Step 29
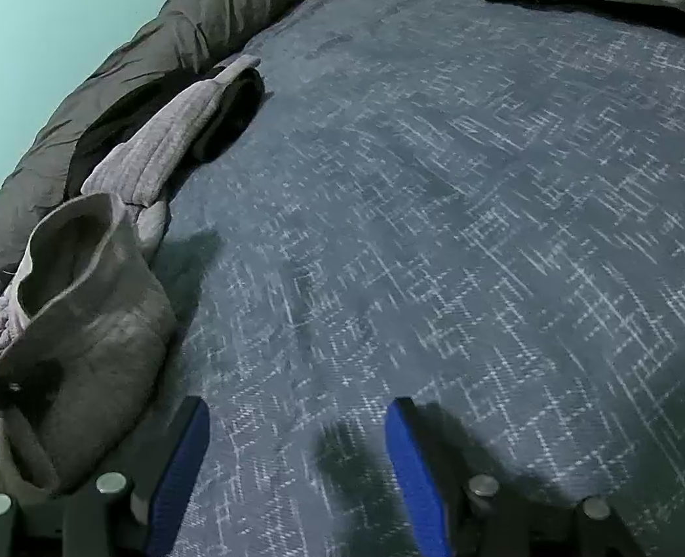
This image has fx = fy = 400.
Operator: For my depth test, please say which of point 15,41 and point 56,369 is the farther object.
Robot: point 15,41
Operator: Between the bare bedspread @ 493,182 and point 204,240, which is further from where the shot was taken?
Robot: point 204,240
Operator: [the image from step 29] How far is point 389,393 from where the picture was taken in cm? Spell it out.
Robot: fourteen centimetres
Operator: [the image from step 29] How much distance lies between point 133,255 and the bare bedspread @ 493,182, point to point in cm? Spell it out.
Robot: nineteen centimetres
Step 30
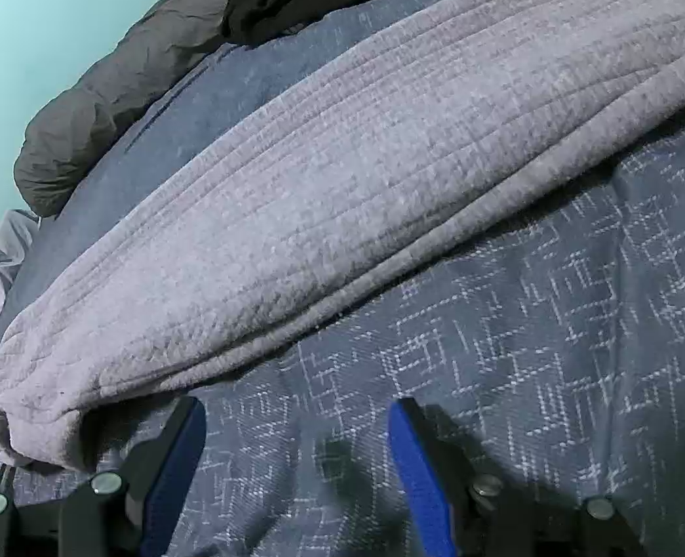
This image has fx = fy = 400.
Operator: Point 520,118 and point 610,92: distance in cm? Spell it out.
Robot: four centimetres
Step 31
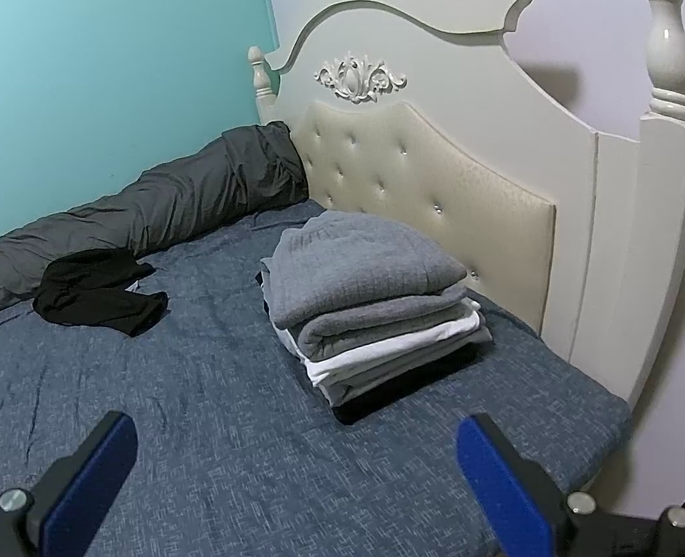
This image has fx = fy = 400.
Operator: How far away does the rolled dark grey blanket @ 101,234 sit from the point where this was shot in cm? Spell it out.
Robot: one hundred five centimetres
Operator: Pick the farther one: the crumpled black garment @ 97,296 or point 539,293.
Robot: the crumpled black garment @ 97,296
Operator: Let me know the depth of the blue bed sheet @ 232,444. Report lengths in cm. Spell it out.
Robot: fifty centimetres
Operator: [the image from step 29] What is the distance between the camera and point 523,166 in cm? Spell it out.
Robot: sixteen centimetres
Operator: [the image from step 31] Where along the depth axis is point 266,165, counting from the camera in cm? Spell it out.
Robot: one hundred thirteen centimetres
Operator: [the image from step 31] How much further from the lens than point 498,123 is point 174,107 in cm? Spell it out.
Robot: sixty-eight centimetres
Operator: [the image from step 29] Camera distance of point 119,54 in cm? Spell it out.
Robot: seventy-two centimetres
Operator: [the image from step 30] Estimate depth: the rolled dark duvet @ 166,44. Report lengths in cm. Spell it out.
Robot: sixty-seven centimetres
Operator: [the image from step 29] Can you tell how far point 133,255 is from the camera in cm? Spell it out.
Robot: twenty-one centimetres
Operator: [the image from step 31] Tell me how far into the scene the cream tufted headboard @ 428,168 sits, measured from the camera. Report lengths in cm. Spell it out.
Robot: sixty-nine centimetres
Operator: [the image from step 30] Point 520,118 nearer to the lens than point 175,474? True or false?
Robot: false
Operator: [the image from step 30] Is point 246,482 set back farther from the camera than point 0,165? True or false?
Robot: false
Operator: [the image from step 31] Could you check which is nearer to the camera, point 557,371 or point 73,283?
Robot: point 557,371
